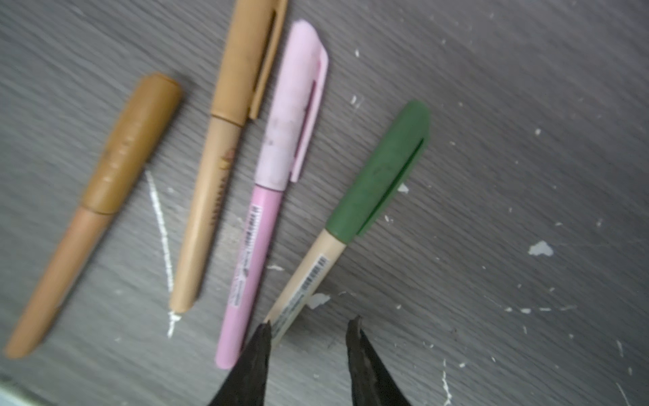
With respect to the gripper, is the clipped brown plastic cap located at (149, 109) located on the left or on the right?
left
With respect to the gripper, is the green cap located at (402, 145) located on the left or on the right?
right
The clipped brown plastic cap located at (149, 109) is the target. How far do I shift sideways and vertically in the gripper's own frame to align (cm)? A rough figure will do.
left by 6 centimetres, then up by 8 centimetres
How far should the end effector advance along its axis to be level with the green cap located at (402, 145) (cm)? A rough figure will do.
3 centimetres
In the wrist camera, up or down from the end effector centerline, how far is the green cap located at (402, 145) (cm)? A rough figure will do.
up by 7 centimetres
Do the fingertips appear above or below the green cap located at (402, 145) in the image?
below
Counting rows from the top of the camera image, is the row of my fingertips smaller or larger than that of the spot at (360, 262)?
larger
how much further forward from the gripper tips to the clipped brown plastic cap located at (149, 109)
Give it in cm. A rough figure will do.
3 centimetres
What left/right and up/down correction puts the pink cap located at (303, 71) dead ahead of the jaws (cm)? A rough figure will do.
left by 0 centimetres, then up by 9 centimetres
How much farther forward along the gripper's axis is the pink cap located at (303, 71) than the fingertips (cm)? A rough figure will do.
4 centimetres
